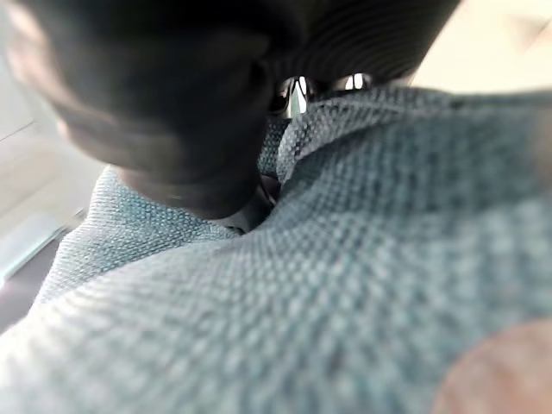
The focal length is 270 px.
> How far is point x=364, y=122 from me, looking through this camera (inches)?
I'd say 3.1 inches.
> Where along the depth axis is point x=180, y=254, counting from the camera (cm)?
Around 8.0 centimetres.
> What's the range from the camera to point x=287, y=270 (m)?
Close to 0.060 metres.
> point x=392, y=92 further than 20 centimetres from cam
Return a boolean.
false
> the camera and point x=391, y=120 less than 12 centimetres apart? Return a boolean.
true
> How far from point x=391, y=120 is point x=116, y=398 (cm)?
~8.7 centimetres
